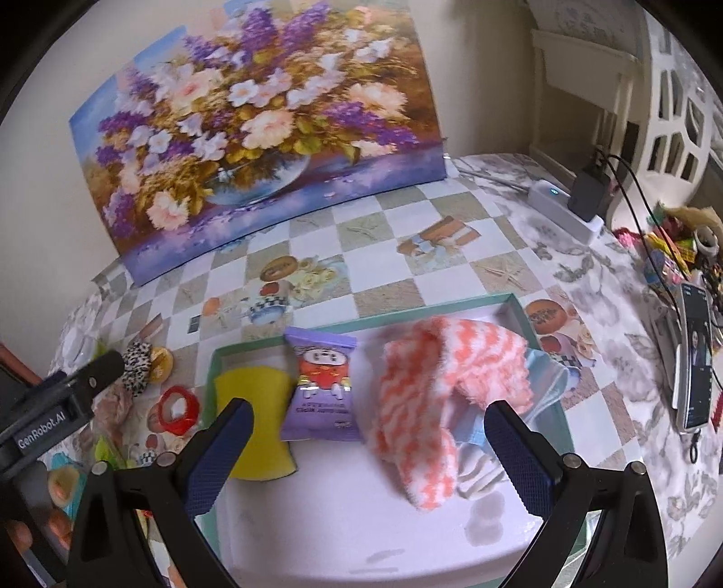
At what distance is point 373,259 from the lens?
0.31 metres

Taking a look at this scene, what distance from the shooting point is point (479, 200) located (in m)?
0.34

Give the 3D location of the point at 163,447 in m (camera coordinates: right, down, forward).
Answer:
(-0.230, 0.145, 0.227)

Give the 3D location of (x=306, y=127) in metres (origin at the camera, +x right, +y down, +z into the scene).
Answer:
(-0.083, -0.263, 0.310)

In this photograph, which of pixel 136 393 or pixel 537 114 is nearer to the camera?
pixel 136 393

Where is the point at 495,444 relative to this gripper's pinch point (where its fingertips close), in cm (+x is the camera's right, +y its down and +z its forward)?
(4.9, 1.3, -3.7)

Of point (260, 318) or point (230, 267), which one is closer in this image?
point (260, 318)

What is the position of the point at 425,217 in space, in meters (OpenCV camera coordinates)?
(0.076, -0.130, 0.336)

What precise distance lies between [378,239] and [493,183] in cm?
22.2

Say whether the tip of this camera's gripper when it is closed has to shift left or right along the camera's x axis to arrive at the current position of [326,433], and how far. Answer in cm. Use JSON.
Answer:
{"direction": "left", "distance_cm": 3.1}

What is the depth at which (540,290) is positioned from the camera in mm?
253

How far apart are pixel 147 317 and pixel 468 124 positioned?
2.143ft

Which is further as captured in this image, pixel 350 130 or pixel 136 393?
pixel 350 130

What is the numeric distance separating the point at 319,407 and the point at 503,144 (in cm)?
56.9

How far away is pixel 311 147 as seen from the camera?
329mm

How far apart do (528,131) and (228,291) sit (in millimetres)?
629

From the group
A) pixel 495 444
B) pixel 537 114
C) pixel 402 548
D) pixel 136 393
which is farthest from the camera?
pixel 537 114

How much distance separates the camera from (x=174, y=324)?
1.061 feet

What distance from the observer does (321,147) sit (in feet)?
1.09

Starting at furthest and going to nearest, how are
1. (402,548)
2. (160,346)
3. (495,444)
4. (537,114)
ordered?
(537,114)
(160,346)
(402,548)
(495,444)

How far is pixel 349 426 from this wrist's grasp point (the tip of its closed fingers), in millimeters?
91

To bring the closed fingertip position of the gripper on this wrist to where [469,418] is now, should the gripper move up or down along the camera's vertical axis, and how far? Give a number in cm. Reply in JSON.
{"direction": "down", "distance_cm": 3.6}

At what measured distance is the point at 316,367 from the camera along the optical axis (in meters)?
0.20

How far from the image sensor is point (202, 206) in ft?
1.14

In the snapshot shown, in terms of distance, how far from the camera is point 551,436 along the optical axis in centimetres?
17.1

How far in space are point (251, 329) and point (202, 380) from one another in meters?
0.08

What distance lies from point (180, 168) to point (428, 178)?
0.38 m
